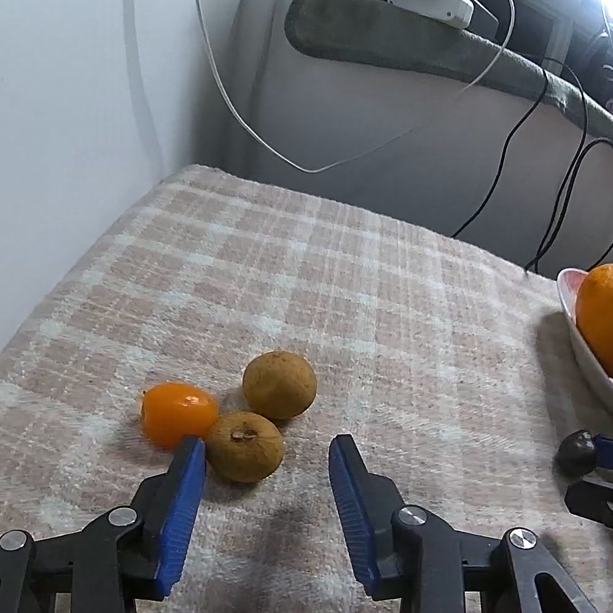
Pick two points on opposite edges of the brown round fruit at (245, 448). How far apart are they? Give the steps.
Real size ≈ 2.5 cm
Endpoints: (245, 411), (245, 484)
Size in pixels = 484 - 411 = 73 px
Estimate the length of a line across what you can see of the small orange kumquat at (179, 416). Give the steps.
Real size ≈ 2.8 cm
Endpoints: (140, 416), (218, 416)
Size in pixels = 218 - 140 = 78 px
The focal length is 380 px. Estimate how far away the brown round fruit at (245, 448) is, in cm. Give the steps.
Distance = focal length × real size / size in pixels = 380 × 2.5 / 73 = 13.0 cm
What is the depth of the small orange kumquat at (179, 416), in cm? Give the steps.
Distance = focal length × real size / size in pixels = 380 × 2.8 / 78 = 13.6 cm
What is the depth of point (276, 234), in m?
0.243
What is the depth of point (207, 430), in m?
0.127
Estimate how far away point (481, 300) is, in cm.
23.0
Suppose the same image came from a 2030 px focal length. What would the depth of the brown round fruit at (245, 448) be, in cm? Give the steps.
Distance = focal length × real size / size in pixels = 2030 × 2.5 / 73 = 69.5 cm
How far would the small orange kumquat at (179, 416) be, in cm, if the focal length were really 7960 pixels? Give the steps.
Distance = focal length × real size / size in pixels = 7960 × 2.8 / 78 = 285.7 cm
